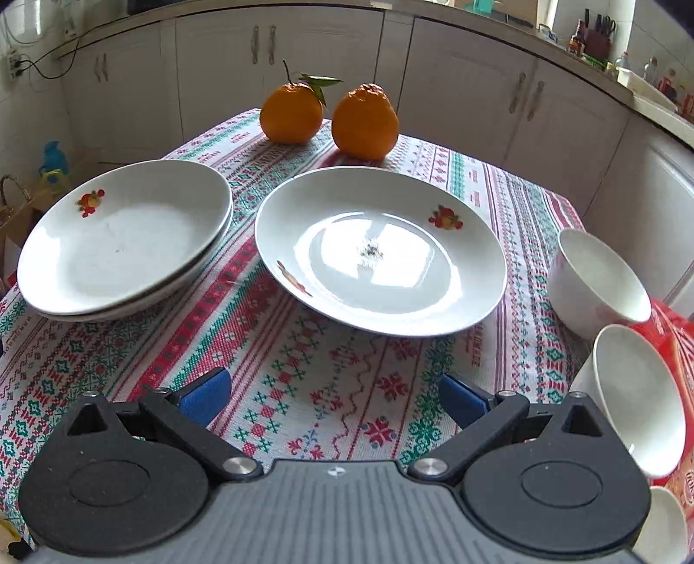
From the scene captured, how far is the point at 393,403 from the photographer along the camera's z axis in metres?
0.168

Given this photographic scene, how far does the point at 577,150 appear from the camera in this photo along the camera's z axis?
2.456 ft

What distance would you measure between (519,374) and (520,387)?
0.034 feet

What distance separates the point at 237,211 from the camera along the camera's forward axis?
0.872 feet

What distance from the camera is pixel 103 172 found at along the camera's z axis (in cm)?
127.5

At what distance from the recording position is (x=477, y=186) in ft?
1.198

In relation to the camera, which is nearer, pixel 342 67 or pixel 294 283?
pixel 294 283

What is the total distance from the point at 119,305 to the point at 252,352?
81mm

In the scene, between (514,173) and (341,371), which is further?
(514,173)

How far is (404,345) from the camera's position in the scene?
19.5 centimetres

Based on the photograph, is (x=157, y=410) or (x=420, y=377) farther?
(x=420, y=377)

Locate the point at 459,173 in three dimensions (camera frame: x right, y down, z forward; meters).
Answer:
(0.164, -0.164, 0.383)

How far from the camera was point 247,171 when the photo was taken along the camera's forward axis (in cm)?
31.8

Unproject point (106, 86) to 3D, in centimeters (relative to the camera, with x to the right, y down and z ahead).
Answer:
(-104.4, -96.0, 94.2)

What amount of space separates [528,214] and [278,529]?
41.8 cm

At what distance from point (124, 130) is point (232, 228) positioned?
1.441m

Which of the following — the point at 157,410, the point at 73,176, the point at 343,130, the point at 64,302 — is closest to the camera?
the point at 157,410

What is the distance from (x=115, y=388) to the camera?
0.149 metres

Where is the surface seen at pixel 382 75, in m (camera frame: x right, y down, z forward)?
(0.140, -0.671, 0.803)

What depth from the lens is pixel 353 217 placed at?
0.270 meters

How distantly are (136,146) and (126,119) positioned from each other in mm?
147

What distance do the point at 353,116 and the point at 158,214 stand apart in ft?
0.751

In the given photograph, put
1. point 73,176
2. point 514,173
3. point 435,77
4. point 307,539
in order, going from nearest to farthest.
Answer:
point 307,539, point 435,77, point 514,173, point 73,176
